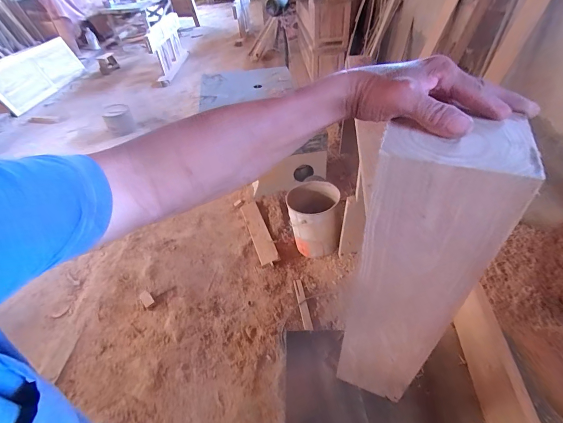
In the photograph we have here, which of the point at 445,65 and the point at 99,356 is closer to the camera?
the point at 445,65

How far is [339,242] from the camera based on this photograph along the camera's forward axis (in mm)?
1749

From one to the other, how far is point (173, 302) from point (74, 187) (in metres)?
1.476

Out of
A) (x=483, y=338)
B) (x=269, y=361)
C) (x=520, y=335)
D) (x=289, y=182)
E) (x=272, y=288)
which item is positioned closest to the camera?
(x=483, y=338)

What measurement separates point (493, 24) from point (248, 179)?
1950 millimetres

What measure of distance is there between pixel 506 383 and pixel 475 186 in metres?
0.455

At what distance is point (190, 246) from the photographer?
1.981 meters

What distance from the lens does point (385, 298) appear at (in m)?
0.375

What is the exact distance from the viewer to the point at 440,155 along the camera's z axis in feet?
0.800

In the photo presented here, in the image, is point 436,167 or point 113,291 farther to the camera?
point 113,291

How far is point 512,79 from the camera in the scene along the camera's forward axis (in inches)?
59.22

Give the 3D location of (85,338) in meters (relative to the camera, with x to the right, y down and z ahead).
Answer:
(-0.989, 0.638, 1.517)

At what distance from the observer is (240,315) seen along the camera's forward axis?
1.530 meters

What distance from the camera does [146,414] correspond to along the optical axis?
123.5cm

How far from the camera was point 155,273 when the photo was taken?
178.3 cm

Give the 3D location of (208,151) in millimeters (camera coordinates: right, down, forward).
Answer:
(-71, -58, 293)

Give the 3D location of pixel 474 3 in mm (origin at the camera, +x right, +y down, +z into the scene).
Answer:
(1041, -1122, 1623)

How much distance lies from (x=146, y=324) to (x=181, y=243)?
23.48 inches

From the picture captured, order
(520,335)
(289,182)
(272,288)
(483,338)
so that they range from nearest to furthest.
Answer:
(483,338), (520,335), (272,288), (289,182)

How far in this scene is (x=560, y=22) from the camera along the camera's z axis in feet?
4.301

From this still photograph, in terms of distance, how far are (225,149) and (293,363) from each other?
1.733 feet

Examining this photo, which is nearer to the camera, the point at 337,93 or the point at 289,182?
the point at 337,93

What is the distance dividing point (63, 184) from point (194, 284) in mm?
1589
